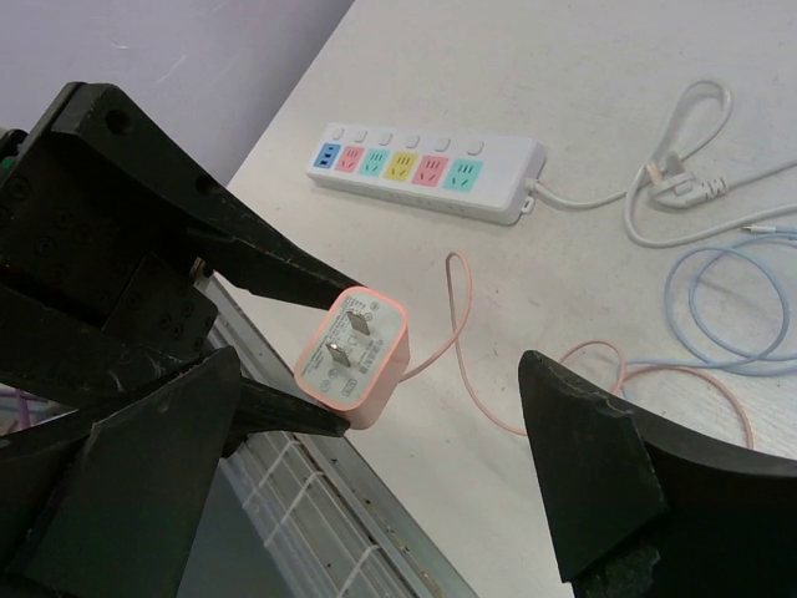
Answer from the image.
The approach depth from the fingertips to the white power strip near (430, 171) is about 344 millimetres.
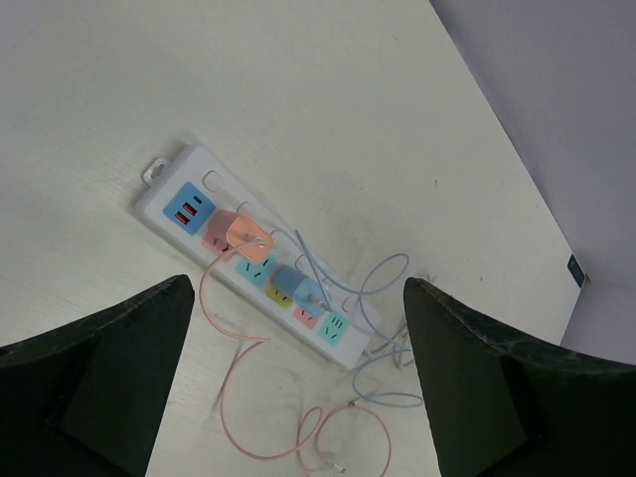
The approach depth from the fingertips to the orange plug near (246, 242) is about 116 millimetres.
